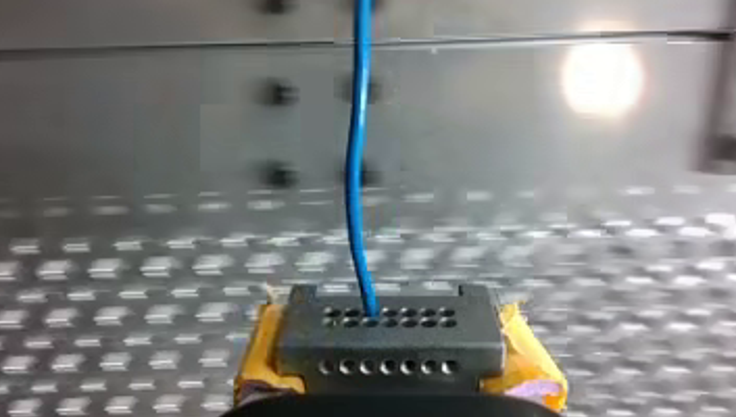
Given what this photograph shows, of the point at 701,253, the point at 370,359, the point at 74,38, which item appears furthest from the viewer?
the point at 701,253

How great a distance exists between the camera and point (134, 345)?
0.253m

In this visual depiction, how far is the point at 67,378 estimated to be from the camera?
25.7 centimetres

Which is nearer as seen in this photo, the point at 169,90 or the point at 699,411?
the point at 169,90

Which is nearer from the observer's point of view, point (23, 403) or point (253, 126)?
point (253, 126)

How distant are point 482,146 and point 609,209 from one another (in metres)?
0.056

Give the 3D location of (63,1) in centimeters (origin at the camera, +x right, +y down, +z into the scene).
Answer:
(-10.4, -7.1, 22.1)

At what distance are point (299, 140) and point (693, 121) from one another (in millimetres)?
145

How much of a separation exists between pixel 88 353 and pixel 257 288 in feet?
0.244

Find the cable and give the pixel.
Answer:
[355,159]

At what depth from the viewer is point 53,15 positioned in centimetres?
22.2

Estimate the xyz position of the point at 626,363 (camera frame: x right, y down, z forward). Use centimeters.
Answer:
(10.7, 6.5, 25.7)

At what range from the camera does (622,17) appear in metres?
0.223

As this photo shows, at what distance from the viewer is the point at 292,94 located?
229mm

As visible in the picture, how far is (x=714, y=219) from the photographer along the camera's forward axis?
9.52 inches

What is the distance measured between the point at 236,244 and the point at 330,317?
13.5 cm

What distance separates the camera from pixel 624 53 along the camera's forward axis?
0.226m

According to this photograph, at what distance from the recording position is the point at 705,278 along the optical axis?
0.813ft
